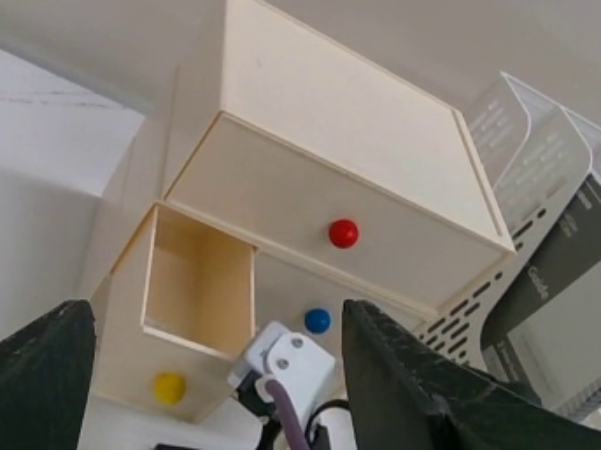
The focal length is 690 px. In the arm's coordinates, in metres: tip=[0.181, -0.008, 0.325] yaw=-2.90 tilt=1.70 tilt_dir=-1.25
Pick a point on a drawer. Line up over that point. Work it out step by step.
Drawer: pixel (295, 137)
Spot straight below the gripper: below the image
Error right in the image ≈ 0.089 m
Error up in the image ≈ 0.239 m
Image right, in the arm's axes = (cos(yaw), sin(yaw)) = (cos(-2.90), sin(-2.90)) = (-0.971, -0.239)
Image up, in the arm's axes = (-sin(yaw), cos(yaw)) = (0.239, -0.971)
Move = error right × image right + error up × image up = 0.089 × (-0.971, -0.239) + 0.239 × (0.239, -0.971) = (-0.029, -0.253) m
Goal = tip + move = (0.181, -0.008) + (-0.029, -0.253) = (0.152, -0.261) m
Length of the move = √((-0.029)² + (-0.253)²) = 0.255 m
Already lined up (within 0.02 m)? 0.255 ≥ 0.02, so no
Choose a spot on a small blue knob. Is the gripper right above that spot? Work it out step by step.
Small blue knob: pixel (318, 321)
Spot straight below the gripper: below the image
Error right in the image ≈ 0.185 m
Error up in the image ≈ 0.227 m
Image right, in the arm's axes = (cos(yaw), sin(yaw)) = (cos(-2.90), sin(-2.90)) = (-0.971, -0.239)
Image up, in the arm's axes = (-sin(yaw), cos(yaw)) = (0.239, -0.971)
Move = error right × image right + error up × image up = 0.185 × (-0.971, -0.239) + 0.227 × (0.239, -0.971) = (-0.125, -0.265) m
Goal = tip + move = (0.181, -0.008) + (-0.125, -0.265) = (0.056, -0.273) m
Length of the move = √((-0.125)² + (-0.265)²) = 0.293 m
Lined up (within 0.02 m)? 0.293 ≥ 0.02, so no
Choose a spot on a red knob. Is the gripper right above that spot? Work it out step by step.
Red knob: pixel (342, 230)
Spot straight below the gripper: below the image
Error right in the image ≈ 0.148 m
Error up in the image ≈ 0.226 m
Image right, in the arm's axes = (cos(yaw), sin(yaw)) = (cos(-2.90), sin(-2.90)) = (-0.971, -0.239)
Image up, in the arm's axes = (-sin(yaw), cos(yaw)) = (0.239, -0.971)
Move = error right × image right + error up × image up = 0.148 × (-0.971, -0.239) + 0.226 × (0.239, -0.971) = (-0.090, -0.255) m
Goal = tip + move = (0.181, -0.008) + (-0.090, -0.255) = (0.091, -0.263) m
Length of the move = √((-0.090)² + (-0.255)²) = 0.270 m
Lined up (within 0.02 m)? 0.270 ≥ 0.02, so no
